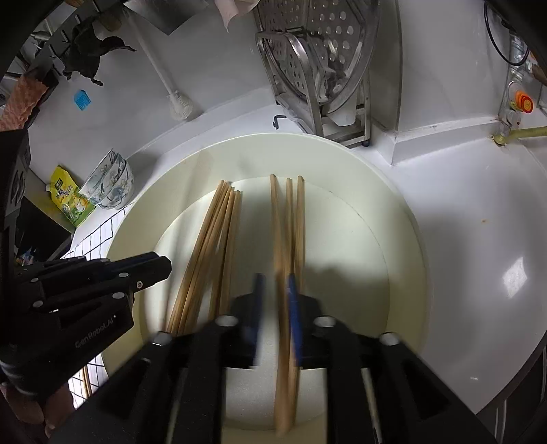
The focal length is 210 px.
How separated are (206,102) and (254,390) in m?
0.473

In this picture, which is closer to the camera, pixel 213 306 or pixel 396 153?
pixel 213 306

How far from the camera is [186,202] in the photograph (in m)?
0.249

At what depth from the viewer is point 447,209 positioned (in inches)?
7.29

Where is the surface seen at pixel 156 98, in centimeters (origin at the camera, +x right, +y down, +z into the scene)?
(-23.9, -27.3, 31.3)

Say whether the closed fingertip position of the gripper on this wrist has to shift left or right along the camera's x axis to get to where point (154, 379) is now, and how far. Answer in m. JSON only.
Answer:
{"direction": "left", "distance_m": 0.039}

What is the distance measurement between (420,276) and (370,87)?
230 millimetres

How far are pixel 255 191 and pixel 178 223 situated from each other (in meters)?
0.106

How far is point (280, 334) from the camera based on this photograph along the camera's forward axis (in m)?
0.154

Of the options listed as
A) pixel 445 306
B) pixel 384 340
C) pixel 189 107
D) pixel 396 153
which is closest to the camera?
pixel 384 340

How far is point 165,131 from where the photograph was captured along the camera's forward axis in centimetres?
38.0

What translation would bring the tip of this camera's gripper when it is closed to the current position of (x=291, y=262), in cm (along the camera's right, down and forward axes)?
(1.4, -1.1, 5.2)

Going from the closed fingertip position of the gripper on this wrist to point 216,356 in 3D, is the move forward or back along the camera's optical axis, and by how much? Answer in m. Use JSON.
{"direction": "back", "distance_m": 0.070}

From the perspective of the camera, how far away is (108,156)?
0.286 metres

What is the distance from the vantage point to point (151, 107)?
12.75 inches

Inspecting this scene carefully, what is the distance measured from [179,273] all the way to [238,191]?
0.378 feet

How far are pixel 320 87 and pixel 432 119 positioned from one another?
167 mm

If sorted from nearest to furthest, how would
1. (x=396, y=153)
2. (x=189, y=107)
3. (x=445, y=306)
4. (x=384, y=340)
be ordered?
(x=384, y=340) → (x=445, y=306) → (x=396, y=153) → (x=189, y=107)

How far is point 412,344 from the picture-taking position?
0.292ft

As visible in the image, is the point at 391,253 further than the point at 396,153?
No

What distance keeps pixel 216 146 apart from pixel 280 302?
0.174 meters

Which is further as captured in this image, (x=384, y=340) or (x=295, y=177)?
(x=295, y=177)

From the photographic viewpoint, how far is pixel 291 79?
0.254 metres

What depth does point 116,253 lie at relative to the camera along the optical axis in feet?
0.621

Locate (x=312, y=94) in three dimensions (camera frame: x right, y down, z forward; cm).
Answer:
(4.1, -14.9, 18.7)

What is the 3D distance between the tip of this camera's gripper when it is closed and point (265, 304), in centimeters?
5.1

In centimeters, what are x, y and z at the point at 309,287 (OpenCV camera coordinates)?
(2.9, 4.5, 17.0)
